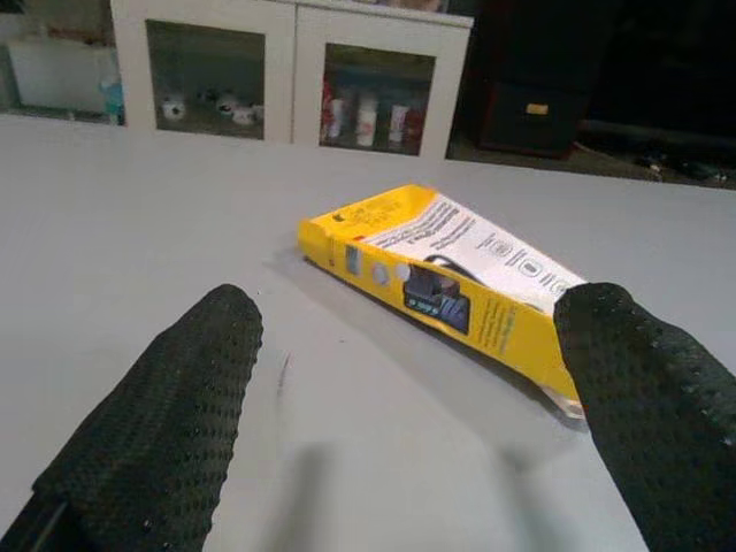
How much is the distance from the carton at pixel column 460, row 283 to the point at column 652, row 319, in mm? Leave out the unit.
151

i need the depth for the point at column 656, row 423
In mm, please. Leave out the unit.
69

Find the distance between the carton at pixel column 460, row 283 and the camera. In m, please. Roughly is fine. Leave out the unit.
0.23

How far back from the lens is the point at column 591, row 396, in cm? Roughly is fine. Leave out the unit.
9

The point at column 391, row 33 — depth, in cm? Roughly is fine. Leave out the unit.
96

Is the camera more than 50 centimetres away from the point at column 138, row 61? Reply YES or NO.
YES.

